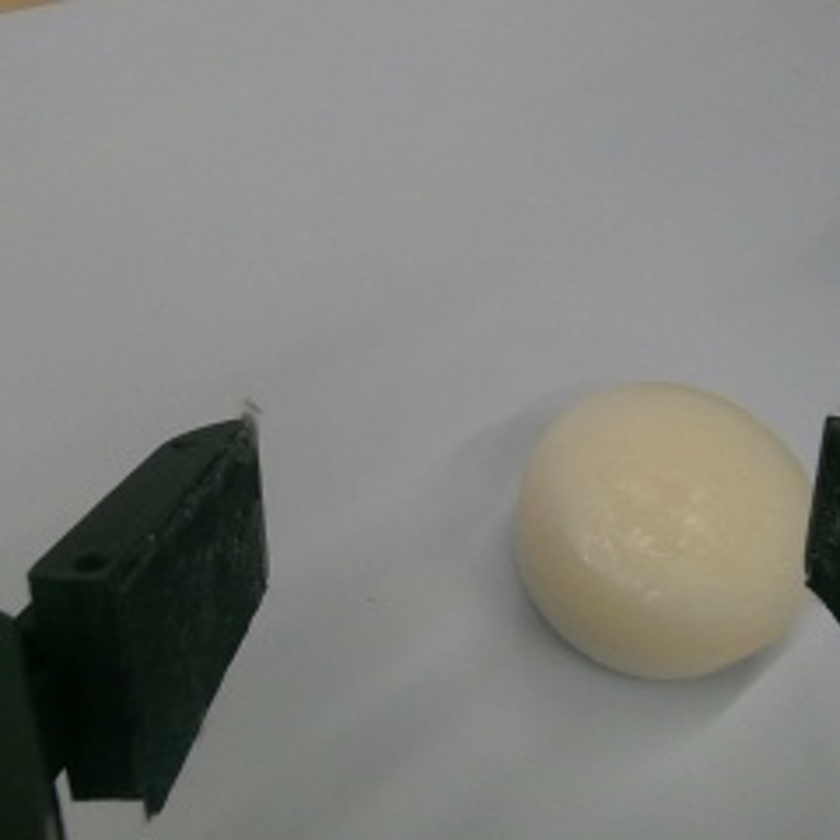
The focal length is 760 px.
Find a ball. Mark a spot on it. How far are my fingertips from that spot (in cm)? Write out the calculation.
Where the fingertips would meet: pixel (523, 470), depth ≈ 11.4 cm
Ball: pixel (663, 526), depth ≈ 15.7 cm
Forward = object depth − fingertip depth = 15.7 − 11.4 = 4.3 cm
Right of the fingertips ≈ 3.3 cm
Down from the fingertips ≈ 1.4 cm
Distance = √(forward² + right² + down²) = √(4.3² + 3.3² + 1.4²) = 5.6 cm
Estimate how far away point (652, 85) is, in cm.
33.6
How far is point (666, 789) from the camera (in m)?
0.159
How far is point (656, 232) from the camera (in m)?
0.273
